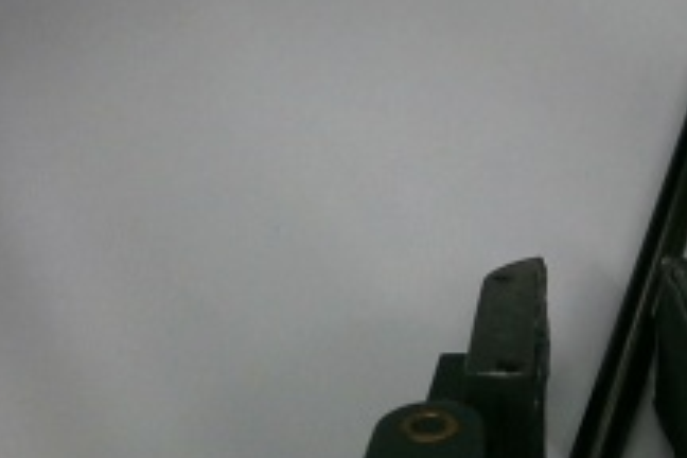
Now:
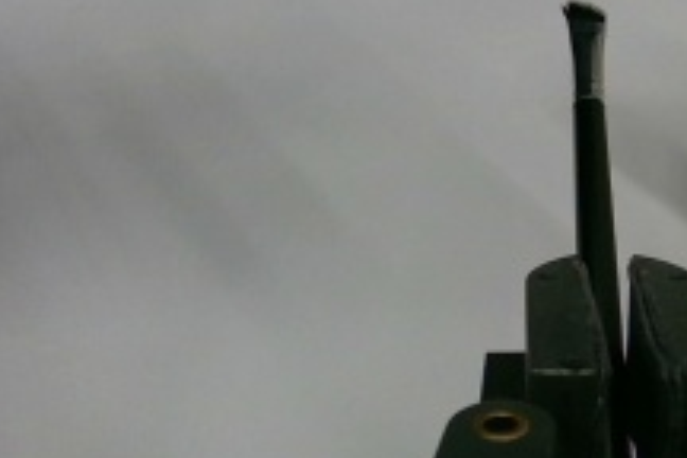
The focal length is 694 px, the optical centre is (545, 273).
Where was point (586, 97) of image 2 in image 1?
moved
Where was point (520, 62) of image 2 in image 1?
out of view
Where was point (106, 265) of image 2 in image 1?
[387, 309]
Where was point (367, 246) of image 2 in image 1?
out of view
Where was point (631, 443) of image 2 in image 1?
on the gripper
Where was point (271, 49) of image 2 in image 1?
out of view
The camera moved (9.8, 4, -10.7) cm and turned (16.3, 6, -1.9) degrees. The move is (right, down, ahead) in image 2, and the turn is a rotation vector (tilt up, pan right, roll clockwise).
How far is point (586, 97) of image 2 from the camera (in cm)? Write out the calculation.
In image 1: it moved, so can't triangulate
Depth ≈ 15.6 cm
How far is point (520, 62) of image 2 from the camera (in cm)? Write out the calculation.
In image 1: out of view, so can't triangulate
Depth ≈ 29.9 cm
